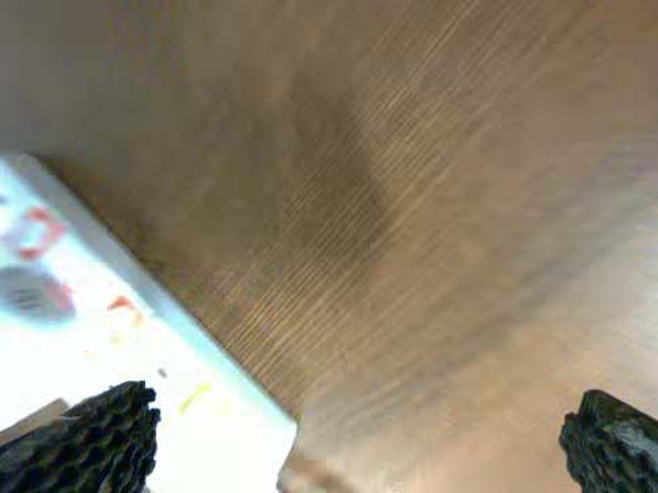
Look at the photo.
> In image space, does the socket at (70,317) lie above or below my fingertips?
above
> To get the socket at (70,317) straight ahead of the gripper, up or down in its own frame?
down
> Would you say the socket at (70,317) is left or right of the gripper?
left
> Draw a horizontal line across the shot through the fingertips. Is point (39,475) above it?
no
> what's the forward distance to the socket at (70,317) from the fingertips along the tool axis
3.4 inches
